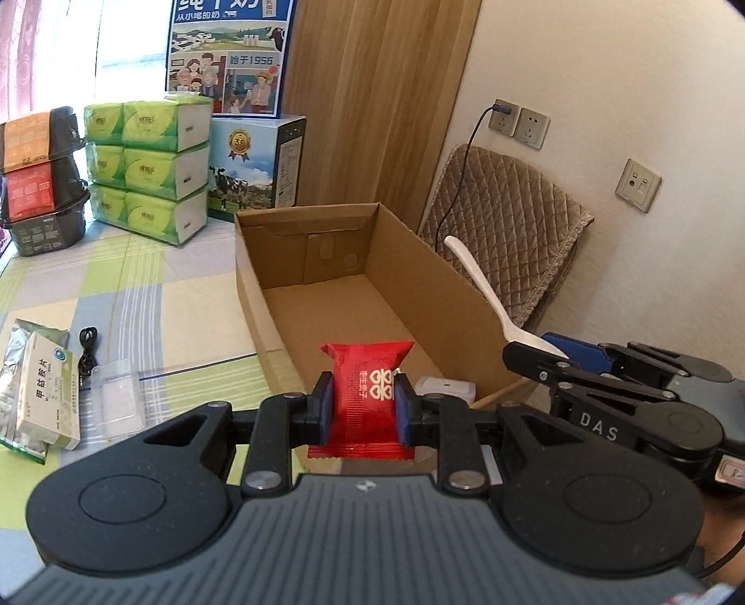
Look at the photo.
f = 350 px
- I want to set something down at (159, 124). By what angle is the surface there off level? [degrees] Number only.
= 87
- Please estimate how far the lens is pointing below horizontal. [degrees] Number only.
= 38
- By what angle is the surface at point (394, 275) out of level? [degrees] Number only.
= 89
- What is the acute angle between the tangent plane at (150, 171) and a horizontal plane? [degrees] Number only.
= 87
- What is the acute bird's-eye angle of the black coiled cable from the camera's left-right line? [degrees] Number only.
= 58
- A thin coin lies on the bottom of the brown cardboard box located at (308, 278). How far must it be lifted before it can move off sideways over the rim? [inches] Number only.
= 5.1
